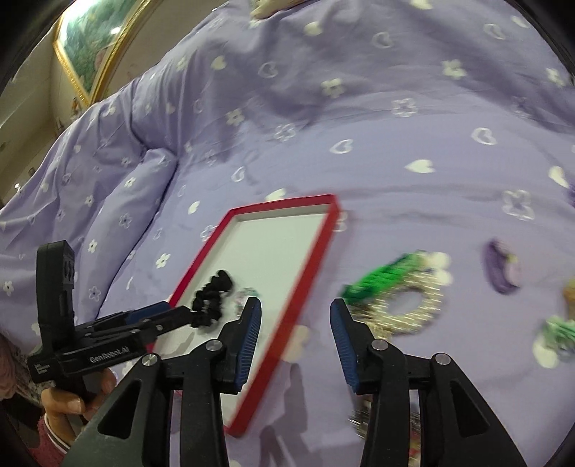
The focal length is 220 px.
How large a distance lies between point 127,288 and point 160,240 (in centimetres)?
15.6

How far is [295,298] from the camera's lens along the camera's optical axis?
0.671ft

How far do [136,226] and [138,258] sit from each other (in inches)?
5.27

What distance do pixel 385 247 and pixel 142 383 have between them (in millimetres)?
224

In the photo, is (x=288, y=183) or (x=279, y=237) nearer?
(x=279, y=237)

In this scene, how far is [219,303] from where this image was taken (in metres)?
0.27

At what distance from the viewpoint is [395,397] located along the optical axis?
49 mm

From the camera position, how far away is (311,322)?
202 millimetres

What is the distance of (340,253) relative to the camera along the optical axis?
241 millimetres

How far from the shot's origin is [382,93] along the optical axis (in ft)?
1.02

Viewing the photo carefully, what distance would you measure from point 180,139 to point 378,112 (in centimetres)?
58.8

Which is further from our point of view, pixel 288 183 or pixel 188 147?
pixel 188 147

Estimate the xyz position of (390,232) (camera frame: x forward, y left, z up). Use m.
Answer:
(0.221, -0.106, 0.015)

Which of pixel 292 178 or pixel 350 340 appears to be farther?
pixel 292 178

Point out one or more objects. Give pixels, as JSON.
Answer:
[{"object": "green band", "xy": [380, 278]}]

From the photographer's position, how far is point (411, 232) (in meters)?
0.21

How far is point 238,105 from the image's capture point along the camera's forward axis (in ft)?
1.41

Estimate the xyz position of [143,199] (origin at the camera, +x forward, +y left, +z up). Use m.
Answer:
(0.586, 0.479, 0.150)
